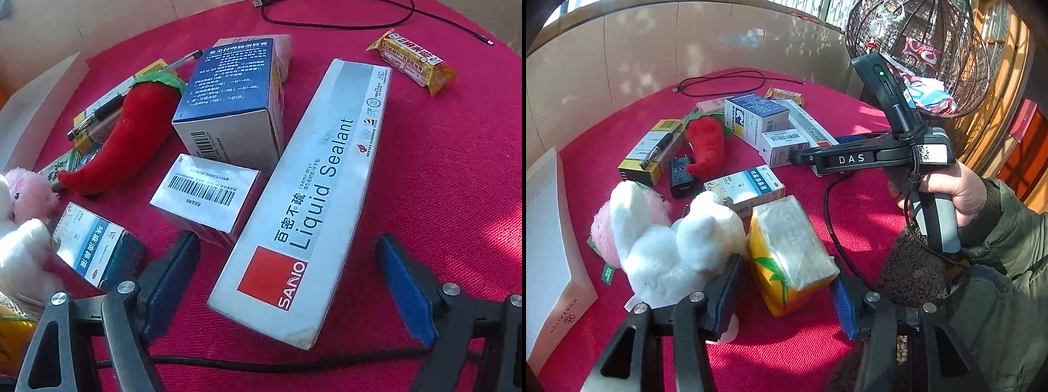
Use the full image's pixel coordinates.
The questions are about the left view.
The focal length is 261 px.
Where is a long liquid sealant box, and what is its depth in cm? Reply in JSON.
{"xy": [311, 197], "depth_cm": 10.7}
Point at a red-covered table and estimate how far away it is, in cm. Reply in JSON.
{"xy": [480, 189], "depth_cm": 12.8}
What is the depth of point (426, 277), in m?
0.076
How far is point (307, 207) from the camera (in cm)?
10.4
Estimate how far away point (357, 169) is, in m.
0.112
